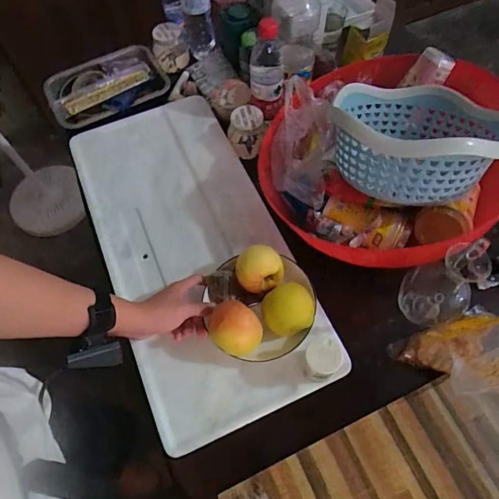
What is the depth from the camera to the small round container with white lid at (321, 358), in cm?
55.0
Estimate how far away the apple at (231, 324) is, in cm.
56.8
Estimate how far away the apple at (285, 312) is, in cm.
58.0
